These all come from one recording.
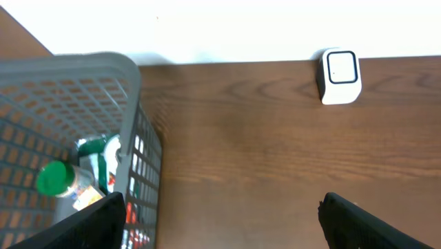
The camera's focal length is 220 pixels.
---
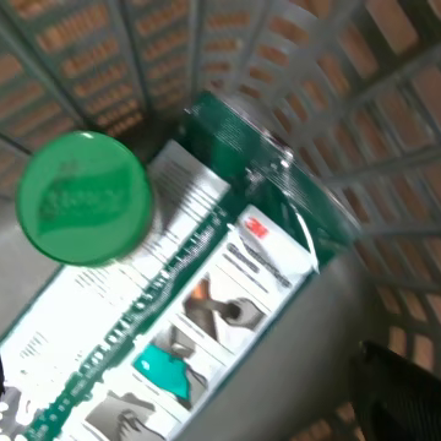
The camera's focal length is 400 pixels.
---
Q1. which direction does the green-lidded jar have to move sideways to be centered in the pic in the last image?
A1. right

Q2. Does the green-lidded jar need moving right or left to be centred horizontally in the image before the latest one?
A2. right

